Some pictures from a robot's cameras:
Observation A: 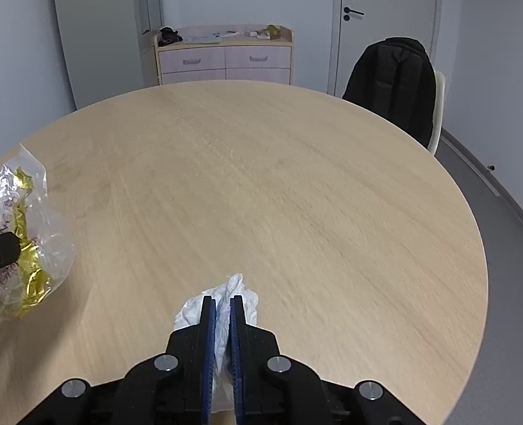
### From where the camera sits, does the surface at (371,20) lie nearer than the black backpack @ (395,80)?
nope

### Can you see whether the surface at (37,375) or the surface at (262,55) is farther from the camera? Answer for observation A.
the surface at (262,55)

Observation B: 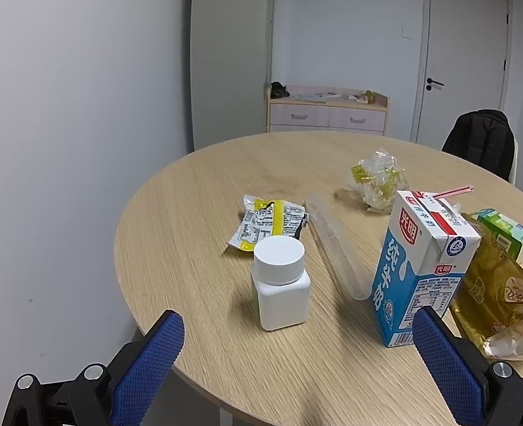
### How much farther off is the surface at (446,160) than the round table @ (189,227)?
266 millimetres

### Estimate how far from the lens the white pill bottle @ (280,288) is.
195 millimetres

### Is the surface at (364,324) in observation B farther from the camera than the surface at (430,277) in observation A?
nope

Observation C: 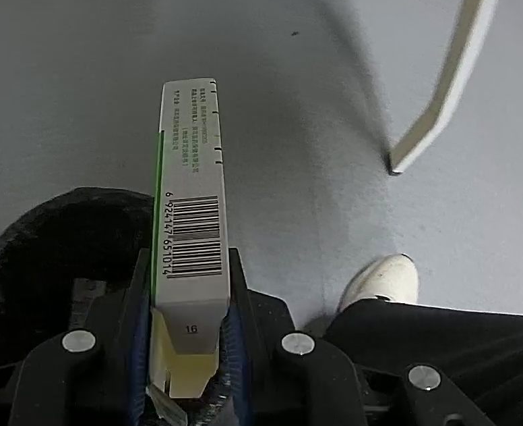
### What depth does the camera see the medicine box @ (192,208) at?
116 millimetres

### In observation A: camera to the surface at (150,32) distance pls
1305 millimetres

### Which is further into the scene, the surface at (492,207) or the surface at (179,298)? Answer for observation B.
the surface at (492,207)

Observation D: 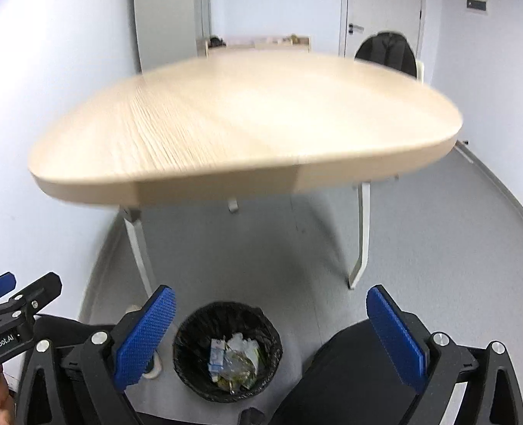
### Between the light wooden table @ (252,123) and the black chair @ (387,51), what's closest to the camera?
the light wooden table

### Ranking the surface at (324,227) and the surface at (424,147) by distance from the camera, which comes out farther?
the surface at (324,227)

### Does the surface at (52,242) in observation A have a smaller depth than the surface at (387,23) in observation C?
yep

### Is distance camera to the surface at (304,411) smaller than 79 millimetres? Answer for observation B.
nope

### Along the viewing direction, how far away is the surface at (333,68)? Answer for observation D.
381 millimetres

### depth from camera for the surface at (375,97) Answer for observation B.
1773 millimetres

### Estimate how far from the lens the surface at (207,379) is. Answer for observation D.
553 millimetres

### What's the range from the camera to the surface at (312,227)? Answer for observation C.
665 millimetres

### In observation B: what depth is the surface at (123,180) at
940 millimetres

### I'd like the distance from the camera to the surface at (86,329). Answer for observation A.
191 millimetres

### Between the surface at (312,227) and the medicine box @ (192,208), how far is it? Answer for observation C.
560 millimetres

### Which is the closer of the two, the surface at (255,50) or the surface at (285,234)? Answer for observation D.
the surface at (285,234)

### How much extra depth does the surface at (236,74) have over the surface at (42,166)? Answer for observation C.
116 millimetres

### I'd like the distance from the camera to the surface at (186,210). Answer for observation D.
1225 millimetres

